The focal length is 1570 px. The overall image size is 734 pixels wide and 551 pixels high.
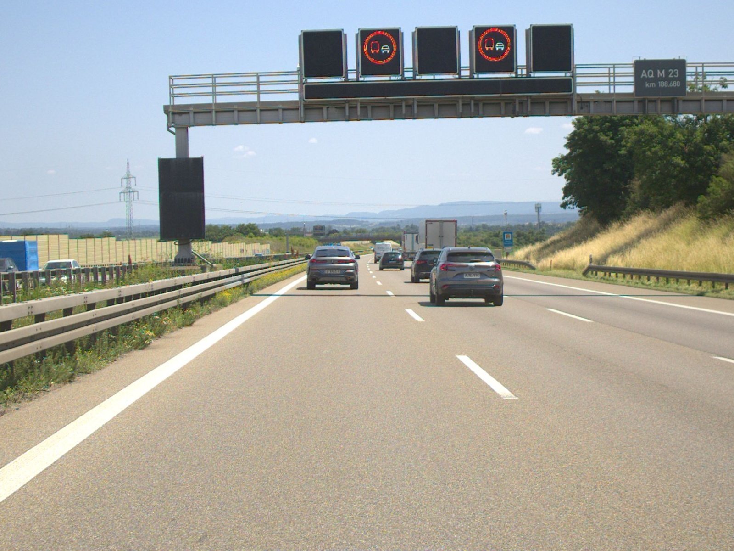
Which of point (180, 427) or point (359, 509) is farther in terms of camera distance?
point (180, 427)

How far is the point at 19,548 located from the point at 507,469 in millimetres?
3985

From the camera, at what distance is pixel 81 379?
691 inches

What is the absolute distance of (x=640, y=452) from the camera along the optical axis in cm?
1173

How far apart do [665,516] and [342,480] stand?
225 centimetres

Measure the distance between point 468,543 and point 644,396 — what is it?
8327 mm

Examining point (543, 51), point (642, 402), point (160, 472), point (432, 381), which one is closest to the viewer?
point (160, 472)

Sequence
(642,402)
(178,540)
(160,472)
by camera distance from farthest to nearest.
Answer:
(642,402), (160,472), (178,540)

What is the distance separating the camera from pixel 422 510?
9055mm

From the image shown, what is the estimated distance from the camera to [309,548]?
25.8 ft

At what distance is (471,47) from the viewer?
54.6 m

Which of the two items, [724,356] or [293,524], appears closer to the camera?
[293,524]

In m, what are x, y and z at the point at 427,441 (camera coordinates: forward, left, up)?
(12.25, -0.47, -1.28)

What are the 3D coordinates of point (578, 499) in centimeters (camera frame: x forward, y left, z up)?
(951, -127, -135)

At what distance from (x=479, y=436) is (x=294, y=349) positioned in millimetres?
10792

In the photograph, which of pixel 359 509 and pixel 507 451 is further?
pixel 507 451

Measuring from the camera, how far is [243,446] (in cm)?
1188

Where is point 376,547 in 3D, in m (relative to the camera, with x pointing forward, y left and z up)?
(8.06, -0.05, -1.38)

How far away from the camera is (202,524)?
28.2 ft

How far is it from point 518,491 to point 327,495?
1185 millimetres

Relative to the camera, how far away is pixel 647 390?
1697 cm

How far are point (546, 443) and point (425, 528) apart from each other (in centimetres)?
379

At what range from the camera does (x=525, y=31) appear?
5185cm
